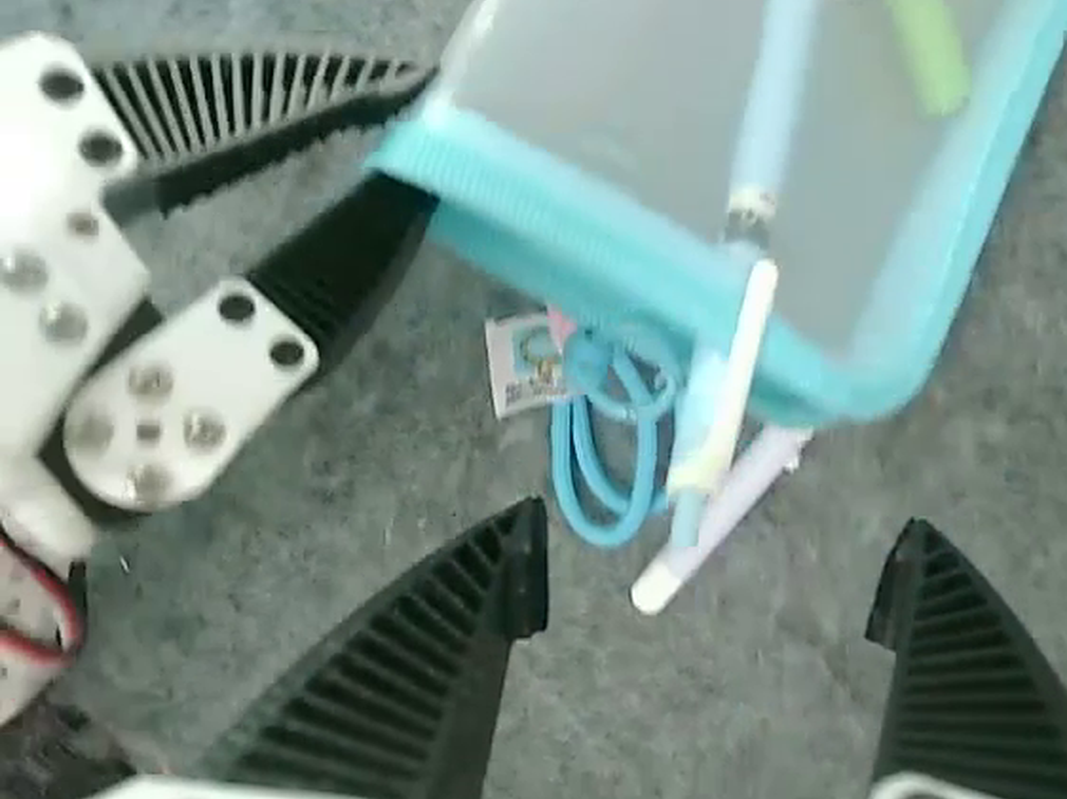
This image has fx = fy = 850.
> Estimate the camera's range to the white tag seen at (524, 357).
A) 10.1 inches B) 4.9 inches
A)
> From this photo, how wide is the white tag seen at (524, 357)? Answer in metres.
0.021 metres
